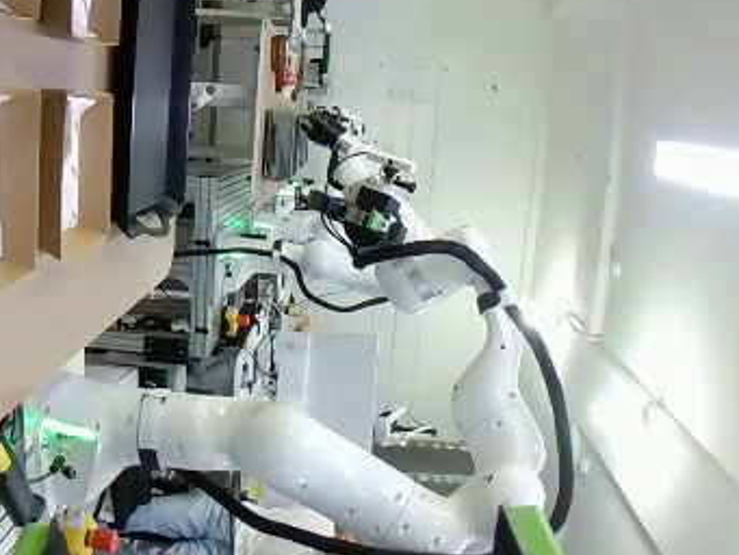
The z-distance from the camera to pixel (460, 74) is 4.90 m.
Going straight from pixel (460, 74) to pixel (174, 328) covers 3.00 m.
Relative to the camera, pixel (705, 248) sits at a depth of 3.47 m.
